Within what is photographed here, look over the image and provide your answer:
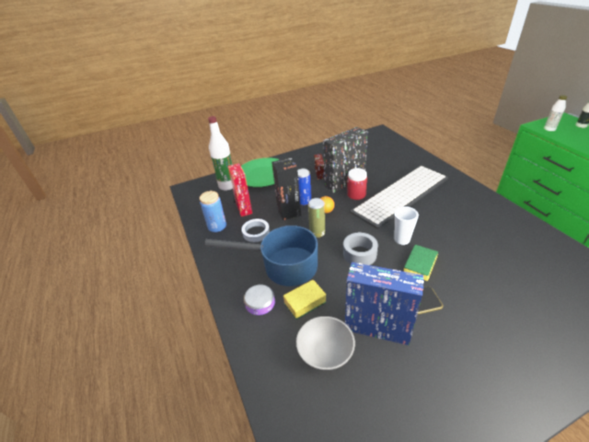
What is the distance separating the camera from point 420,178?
1.401m

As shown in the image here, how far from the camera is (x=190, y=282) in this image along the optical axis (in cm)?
197.5

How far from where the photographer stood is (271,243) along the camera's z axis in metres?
1.121

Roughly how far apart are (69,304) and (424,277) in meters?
1.870

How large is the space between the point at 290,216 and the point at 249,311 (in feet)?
1.392

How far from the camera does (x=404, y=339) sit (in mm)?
863

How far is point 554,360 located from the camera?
0.820 meters

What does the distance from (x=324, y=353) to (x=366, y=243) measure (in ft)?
1.312

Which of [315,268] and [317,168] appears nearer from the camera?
[315,268]

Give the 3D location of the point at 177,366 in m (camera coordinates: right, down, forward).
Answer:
(-0.536, 0.662, 1.593)

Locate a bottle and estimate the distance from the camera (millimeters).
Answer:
(220, 156), 1362 millimeters

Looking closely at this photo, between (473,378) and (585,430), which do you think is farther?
(585,430)

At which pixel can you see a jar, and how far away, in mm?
(213,211), 1196 mm

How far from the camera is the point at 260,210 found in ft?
4.398

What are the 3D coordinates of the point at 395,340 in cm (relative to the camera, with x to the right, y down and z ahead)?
(25.3, 30.0, 87.7)

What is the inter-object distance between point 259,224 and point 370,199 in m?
0.426

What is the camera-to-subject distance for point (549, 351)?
32.97 inches

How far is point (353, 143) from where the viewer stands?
1.315m

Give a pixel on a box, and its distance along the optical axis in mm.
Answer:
(382,302), 800 mm

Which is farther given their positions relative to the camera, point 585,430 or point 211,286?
point 585,430
